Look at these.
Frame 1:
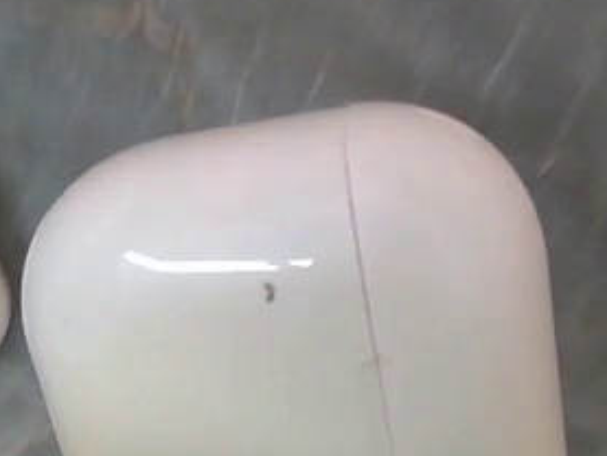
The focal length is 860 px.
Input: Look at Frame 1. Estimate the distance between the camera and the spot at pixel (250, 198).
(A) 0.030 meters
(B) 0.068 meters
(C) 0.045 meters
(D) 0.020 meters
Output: (B) 0.068 meters
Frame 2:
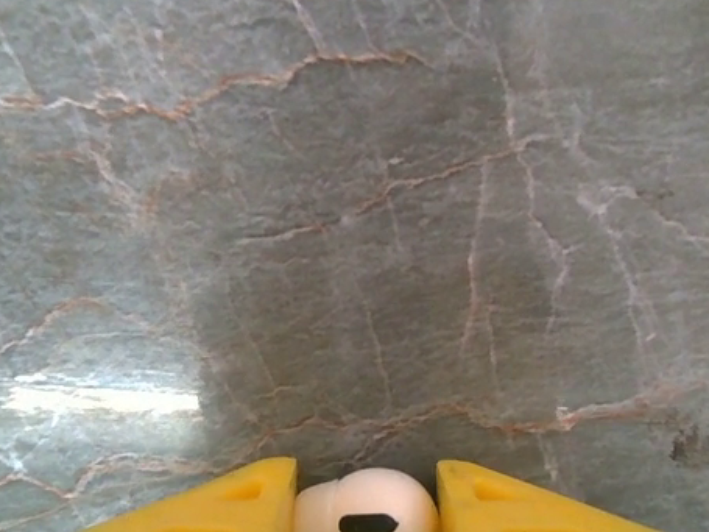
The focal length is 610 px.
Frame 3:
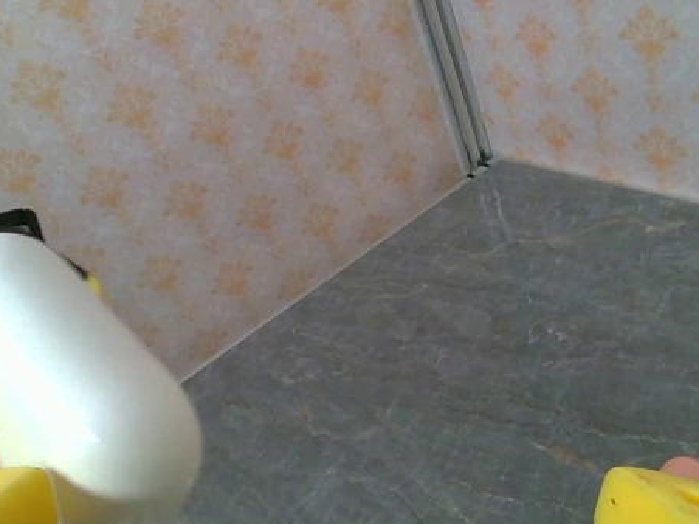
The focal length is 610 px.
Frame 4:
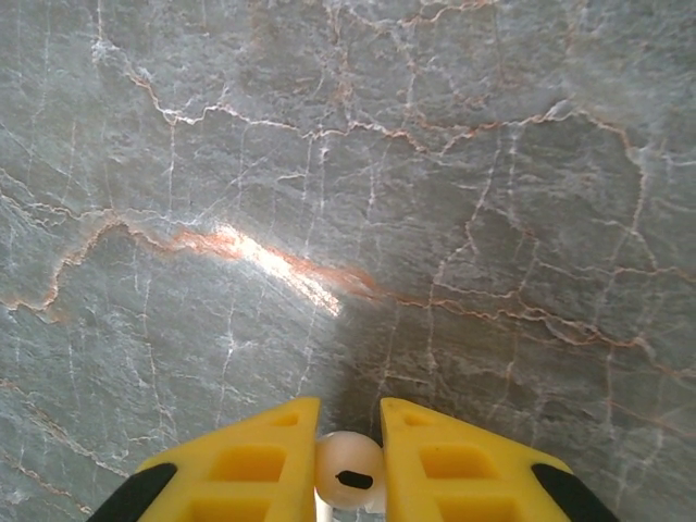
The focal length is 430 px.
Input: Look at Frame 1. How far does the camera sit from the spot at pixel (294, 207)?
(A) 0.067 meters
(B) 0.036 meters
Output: (A) 0.067 meters
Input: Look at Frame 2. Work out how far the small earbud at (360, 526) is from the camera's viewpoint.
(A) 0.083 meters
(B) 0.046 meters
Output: (A) 0.083 meters
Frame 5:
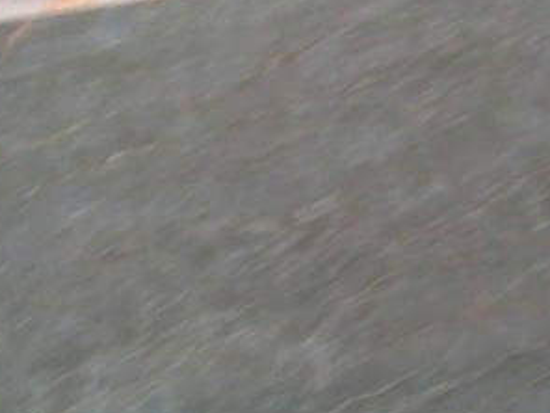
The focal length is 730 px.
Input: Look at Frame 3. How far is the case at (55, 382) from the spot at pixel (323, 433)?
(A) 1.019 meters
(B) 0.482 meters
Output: (B) 0.482 meters
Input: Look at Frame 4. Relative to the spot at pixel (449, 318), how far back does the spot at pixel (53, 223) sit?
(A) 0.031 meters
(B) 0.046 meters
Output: (A) 0.031 meters
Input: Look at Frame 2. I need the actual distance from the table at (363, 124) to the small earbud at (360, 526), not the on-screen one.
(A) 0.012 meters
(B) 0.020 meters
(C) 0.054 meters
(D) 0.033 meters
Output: (C) 0.054 meters
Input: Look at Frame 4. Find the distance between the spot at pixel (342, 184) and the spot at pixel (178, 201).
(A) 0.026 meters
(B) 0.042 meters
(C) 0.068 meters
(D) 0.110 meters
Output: (B) 0.042 meters
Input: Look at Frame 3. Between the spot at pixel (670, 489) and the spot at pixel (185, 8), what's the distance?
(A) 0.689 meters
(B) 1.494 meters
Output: (A) 0.689 meters
